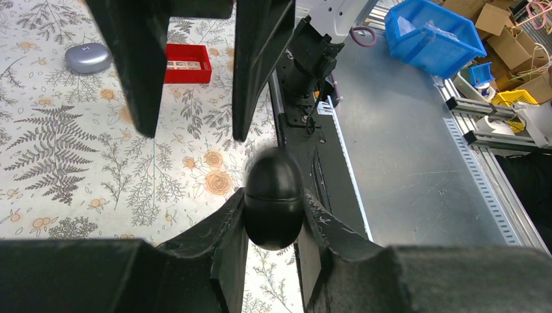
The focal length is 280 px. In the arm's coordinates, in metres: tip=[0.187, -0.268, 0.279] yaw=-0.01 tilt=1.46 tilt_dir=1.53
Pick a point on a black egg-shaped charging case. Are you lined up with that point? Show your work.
Black egg-shaped charging case: at (273, 189)
Where the gripper would land if lowered vertically: (212, 280)
Gap right in the image ≈ -0.013 m (measured in the arm's xy plane; from this camera angle, the point appears right of the landing spot)
Gap up in the image ≈ -0.019 m (measured in the arm's xy plane; from this camera angle, the point appears above the landing spot)
Image right, in the arm's axes = (cos(yaw), sin(yaw)) = (cos(-0.01), sin(-0.01)) = (1.000, -0.010)
Image up, in the arm's axes = (-sin(yaw), cos(yaw)) = (0.010, 1.000)
Move = gap right × image right + gap up × image up = -0.013 × (1.000, -0.010) + (-0.019) × (0.010, 1.000) = (-0.013, -0.019) m
New position = tip + move = (0.187, -0.268) + (-0.013, -0.019) = (0.174, -0.287) m
Distance to move = √((-0.013)² + (-0.019)²) = 0.023 m
Lined up (within 0.02 m)? 0.023 ≥ 0.02, so no
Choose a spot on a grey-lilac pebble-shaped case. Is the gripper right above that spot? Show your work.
Grey-lilac pebble-shaped case: at (88, 57)
Where the gripper would land if lowered vertically: (212, 280)
Gap right in the image ≈ -0.239 m
Gap up in the image ≈ 0.304 m
Image right, in the arm's axes = (cos(yaw), sin(yaw)) = (cos(-0.01), sin(-0.01)) = (1.000, -0.010)
Image up, in the arm's axes = (-sin(yaw), cos(yaw)) = (0.010, 1.000)
Move = gap right × image right + gap up × image up = -0.239 × (1.000, -0.010) + 0.304 × (0.010, 1.000) = (-0.236, 0.306) m
New position = tip + move = (0.187, -0.268) + (-0.236, 0.306) = (-0.049, 0.038) m
Distance to move = √((-0.236)² + 0.306²) = 0.386 m
Lined up (within 0.02 m)? 0.386 ≥ 0.02, so no
